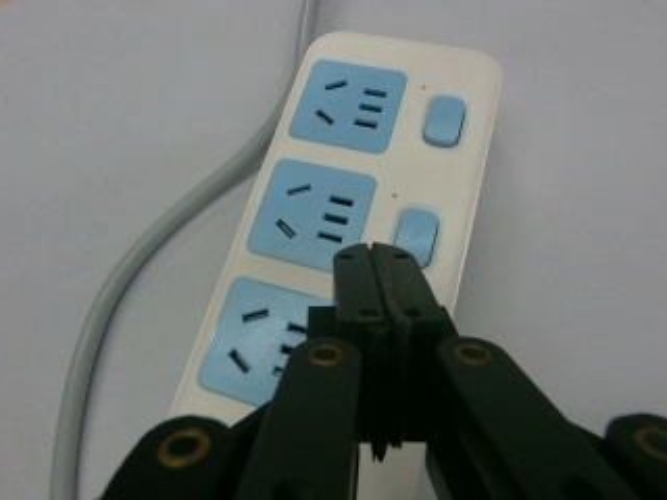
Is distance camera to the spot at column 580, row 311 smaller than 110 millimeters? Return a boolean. false
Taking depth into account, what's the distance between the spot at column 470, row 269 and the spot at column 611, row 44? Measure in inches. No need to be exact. About 5 inches, straight-line.
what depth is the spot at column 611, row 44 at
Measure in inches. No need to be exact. 7 inches.
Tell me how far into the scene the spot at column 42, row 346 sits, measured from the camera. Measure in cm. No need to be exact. Depth: 17 centimeters.
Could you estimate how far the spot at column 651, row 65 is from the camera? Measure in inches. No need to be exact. 7 inches.
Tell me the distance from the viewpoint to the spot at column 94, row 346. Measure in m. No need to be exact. Estimated at 0.16 meters.
